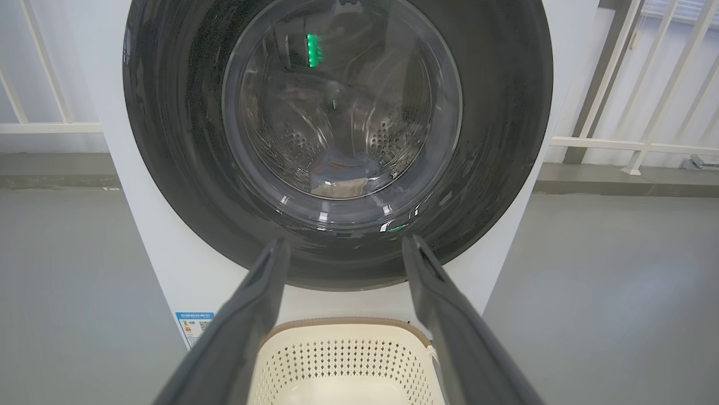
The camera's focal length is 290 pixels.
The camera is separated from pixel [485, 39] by 0.292 m.
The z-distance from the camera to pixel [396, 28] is 0.308 m.
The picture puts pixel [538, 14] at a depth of 0.275 m.
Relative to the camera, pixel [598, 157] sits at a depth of 1.430 m.
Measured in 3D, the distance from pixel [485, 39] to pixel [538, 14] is 0.053 m.
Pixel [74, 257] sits 0.725 m from the camera.
